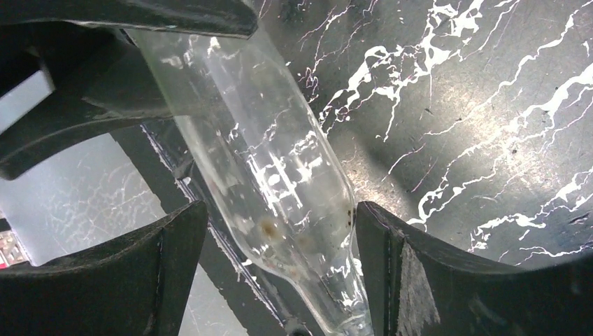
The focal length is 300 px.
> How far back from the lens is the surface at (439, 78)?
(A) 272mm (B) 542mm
(A)
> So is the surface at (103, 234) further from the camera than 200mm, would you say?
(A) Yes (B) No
(A)
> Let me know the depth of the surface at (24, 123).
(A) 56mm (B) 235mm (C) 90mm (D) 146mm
(D)
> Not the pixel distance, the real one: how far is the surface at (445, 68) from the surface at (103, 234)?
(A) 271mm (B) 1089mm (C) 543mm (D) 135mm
(C)
